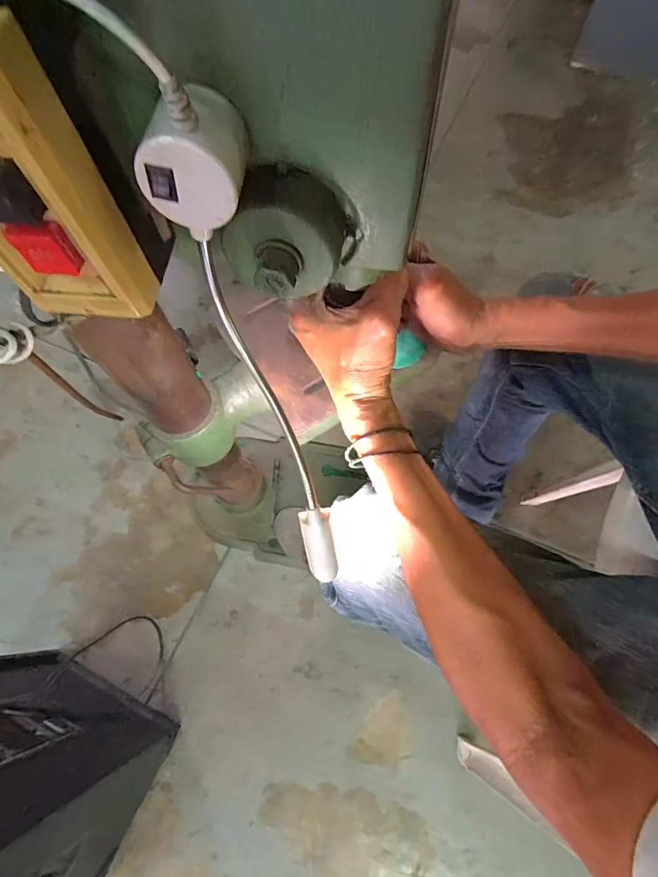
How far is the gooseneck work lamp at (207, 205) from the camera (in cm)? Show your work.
Edge pixels: (213, 91), (317, 580)
Real size ≈ 26.3 cm
Size in pixels = sqrt((317 - 213)^2 + (580 - 91)^2) = 500 px
Focal length ≈ 440 px
Distance from the camera = focal length * real size / size in pixels = 440 * 26.3 / 500 = 23.1 cm
